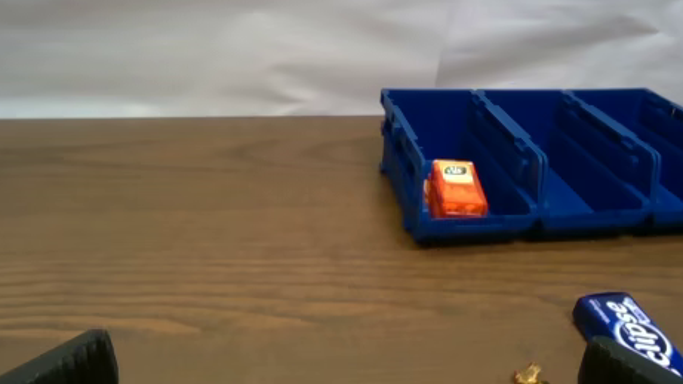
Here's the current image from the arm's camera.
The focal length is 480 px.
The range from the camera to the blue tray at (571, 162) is 480 mm.
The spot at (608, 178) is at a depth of 431 mm.
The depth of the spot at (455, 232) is 387 mm.
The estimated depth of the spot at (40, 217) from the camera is 418 mm.
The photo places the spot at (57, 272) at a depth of 361 mm.
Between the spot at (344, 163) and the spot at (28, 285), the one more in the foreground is the spot at (28, 285).
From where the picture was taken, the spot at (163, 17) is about 528 mm away.
